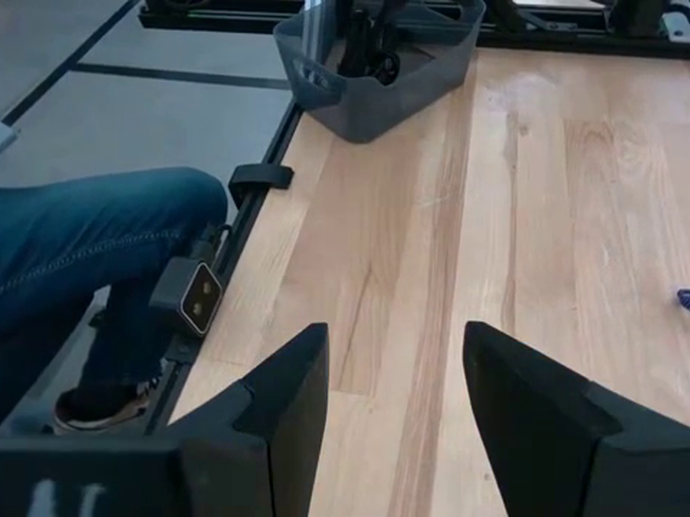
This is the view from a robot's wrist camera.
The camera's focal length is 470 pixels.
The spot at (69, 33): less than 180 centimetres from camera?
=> No.
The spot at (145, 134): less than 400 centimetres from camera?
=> Yes.
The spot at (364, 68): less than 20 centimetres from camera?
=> No.
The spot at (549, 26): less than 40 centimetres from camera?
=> No.
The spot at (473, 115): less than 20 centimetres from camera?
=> No.
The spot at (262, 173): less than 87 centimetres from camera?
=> Yes.
